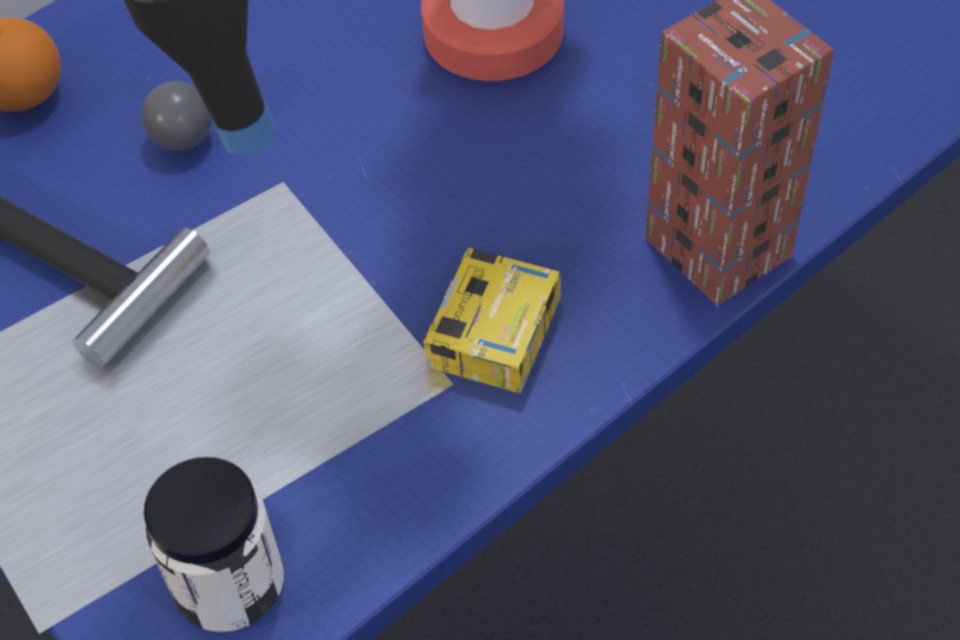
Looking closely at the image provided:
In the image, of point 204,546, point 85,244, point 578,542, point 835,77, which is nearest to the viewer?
point 204,546

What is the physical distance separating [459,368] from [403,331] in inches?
2.15

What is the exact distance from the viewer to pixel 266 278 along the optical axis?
1.058 m

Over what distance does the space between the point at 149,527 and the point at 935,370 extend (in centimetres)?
116.4

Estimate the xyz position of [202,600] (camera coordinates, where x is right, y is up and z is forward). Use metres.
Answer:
(-0.156, -0.158, 0.866)

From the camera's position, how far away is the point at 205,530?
2.730ft

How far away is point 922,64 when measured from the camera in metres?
1.154

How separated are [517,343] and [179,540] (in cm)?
26.1

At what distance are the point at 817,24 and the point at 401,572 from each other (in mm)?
553

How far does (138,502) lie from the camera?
0.958 meters

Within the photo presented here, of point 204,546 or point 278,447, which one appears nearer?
point 204,546

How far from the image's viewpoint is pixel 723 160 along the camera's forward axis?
3.038ft

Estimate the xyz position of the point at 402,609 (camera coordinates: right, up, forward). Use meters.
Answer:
(-0.047, -0.175, 0.932)

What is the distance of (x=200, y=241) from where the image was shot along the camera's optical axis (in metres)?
1.050

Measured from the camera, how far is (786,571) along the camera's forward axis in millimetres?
1621

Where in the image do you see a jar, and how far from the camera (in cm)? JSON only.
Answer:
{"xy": [213, 543], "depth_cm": 82.7}

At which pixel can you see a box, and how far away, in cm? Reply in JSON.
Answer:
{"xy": [493, 320], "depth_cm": 99.2}

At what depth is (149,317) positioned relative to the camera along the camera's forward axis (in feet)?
3.383

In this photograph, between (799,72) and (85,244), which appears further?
(85,244)
